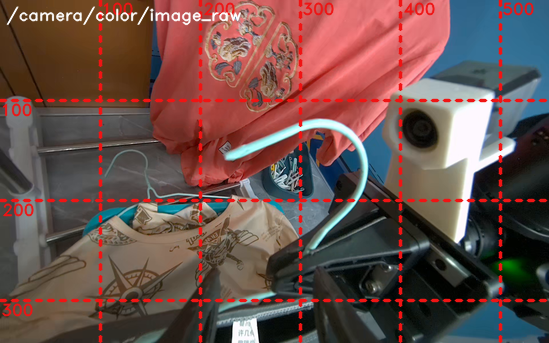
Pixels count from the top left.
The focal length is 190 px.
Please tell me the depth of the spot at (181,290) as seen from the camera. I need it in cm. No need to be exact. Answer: approximately 8 centimeters
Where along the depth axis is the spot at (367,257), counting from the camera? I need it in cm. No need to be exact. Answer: approximately 11 centimeters
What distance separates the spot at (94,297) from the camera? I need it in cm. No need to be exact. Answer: approximately 24 centimeters
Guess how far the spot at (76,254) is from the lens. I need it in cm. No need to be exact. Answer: approximately 25 centimeters
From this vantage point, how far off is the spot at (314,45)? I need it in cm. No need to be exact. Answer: approximately 26 centimeters
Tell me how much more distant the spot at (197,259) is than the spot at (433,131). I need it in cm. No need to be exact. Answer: approximately 23 centimeters
